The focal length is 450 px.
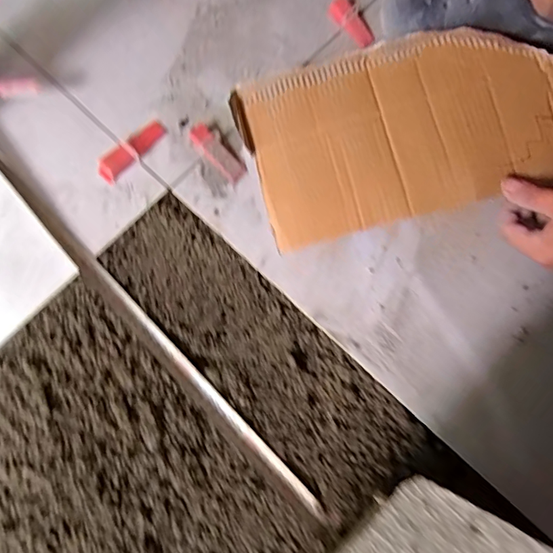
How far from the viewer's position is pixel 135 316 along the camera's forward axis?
18.50 inches

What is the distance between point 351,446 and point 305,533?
0.302 feet

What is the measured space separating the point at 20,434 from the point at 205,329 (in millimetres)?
209

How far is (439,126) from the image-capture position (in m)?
0.477

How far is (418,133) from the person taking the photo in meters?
0.479

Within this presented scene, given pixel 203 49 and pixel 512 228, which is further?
pixel 203 49

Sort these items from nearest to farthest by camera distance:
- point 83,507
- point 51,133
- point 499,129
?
point 83,507, point 499,129, point 51,133

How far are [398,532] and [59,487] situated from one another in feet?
1.070

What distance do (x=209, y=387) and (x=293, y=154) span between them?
0.878 feet

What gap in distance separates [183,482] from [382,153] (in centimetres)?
39.0

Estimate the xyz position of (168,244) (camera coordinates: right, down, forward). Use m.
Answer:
(-0.119, -0.035, 0.496)

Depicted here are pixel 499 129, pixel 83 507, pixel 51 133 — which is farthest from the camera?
pixel 51 133

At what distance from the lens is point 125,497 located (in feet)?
1.405

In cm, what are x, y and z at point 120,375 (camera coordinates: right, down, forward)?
(-16.0, 10.1, 46.0)

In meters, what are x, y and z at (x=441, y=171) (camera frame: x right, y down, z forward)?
(0.170, -0.108, 0.471)

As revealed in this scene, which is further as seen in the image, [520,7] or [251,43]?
[251,43]

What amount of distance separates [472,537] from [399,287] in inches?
11.96

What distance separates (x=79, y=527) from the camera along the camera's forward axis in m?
0.422

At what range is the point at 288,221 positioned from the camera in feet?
1.584

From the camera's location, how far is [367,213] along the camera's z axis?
468 mm

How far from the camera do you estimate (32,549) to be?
417 millimetres

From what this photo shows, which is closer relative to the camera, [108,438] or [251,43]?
[108,438]

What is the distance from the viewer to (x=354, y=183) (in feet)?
1.573
